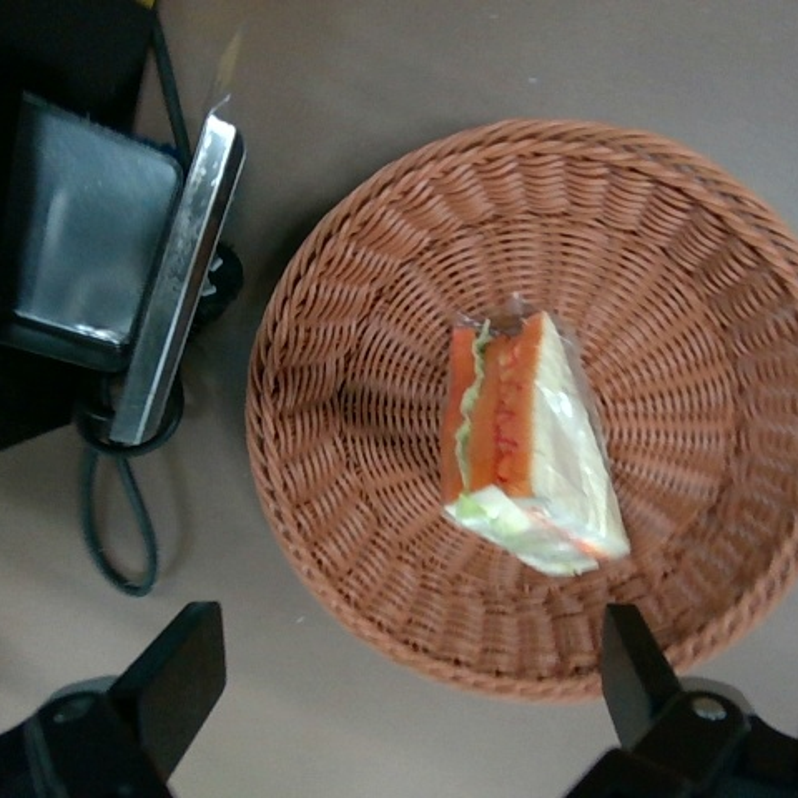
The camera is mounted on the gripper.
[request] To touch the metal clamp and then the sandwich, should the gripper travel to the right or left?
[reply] Right.
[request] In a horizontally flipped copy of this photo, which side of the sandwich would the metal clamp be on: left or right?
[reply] Right.
